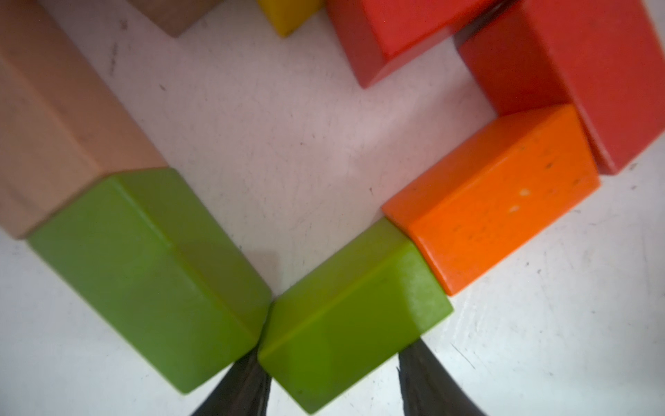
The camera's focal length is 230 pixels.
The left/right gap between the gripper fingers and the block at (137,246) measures 54 mm left.
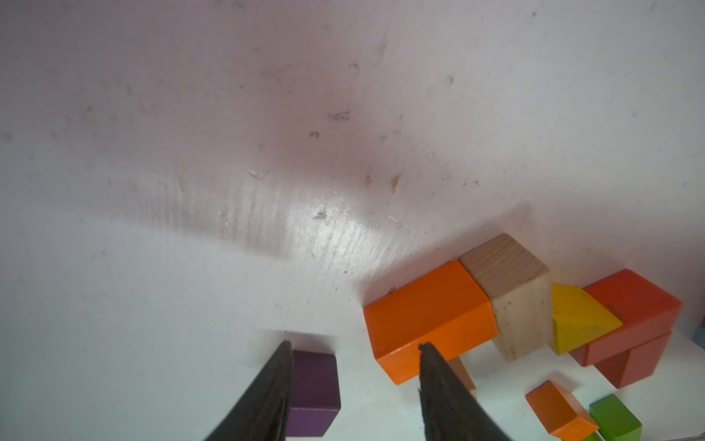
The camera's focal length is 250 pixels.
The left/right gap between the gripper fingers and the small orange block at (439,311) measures 41 mm right.
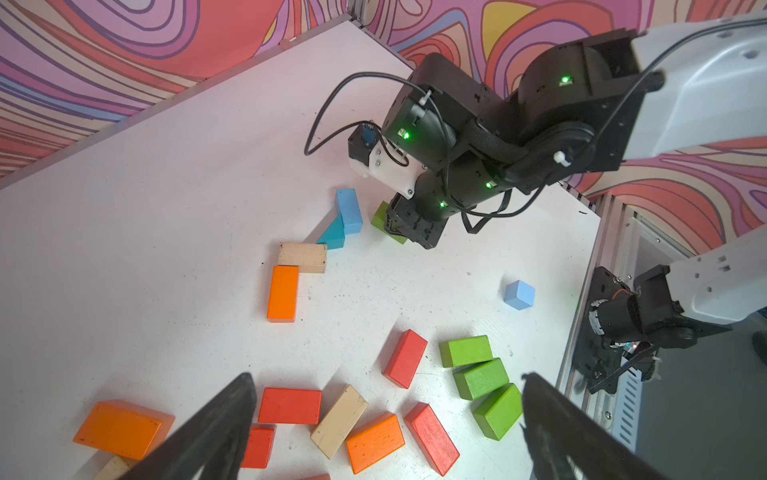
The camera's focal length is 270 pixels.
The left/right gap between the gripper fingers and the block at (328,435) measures 57 mm left.
